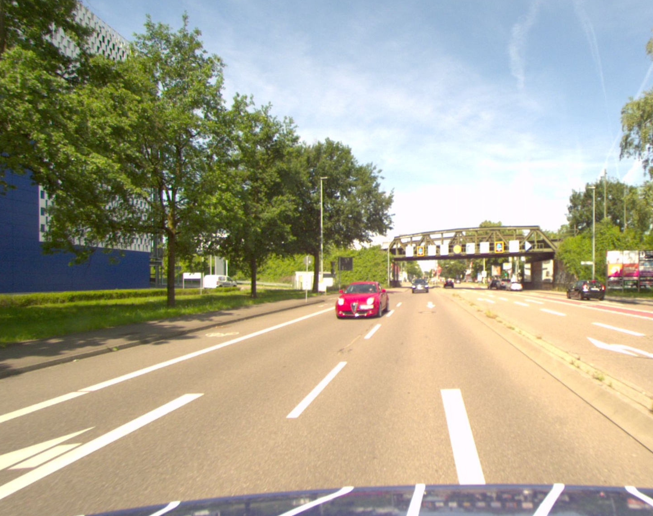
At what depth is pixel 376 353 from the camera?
899 cm

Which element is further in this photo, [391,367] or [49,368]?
[49,368]

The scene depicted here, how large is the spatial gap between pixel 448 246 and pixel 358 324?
47168 millimetres

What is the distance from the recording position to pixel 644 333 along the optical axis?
33.3 feet

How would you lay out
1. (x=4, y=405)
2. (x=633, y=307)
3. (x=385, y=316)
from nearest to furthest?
(x=4, y=405), (x=385, y=316), (x=633, y=307)

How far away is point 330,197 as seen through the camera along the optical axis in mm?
42734

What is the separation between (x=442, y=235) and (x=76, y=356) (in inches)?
2159

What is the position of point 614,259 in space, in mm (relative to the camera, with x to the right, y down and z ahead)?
(26039, -43, 32148)

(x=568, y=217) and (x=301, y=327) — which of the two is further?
(x=568, y=217)

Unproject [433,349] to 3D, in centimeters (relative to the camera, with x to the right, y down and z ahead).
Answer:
(251, 210, 908)

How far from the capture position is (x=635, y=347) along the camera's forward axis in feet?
25.9

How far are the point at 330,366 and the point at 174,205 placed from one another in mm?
18264

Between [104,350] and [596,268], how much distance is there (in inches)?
1672

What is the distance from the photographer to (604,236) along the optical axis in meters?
40.2

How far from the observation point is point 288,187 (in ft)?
109

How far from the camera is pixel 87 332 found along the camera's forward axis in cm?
1369

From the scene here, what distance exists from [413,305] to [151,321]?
13.3 m

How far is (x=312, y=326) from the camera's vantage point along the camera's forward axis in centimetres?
1474

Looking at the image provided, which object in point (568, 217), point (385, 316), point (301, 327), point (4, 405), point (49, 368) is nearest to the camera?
point (4, 405)

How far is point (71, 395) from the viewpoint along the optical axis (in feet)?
23.9

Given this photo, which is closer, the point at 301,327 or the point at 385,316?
the point at 301,327

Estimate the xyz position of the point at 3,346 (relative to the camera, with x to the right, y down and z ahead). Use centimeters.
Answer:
(-721, 211, 1150)

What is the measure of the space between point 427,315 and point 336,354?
8.81m
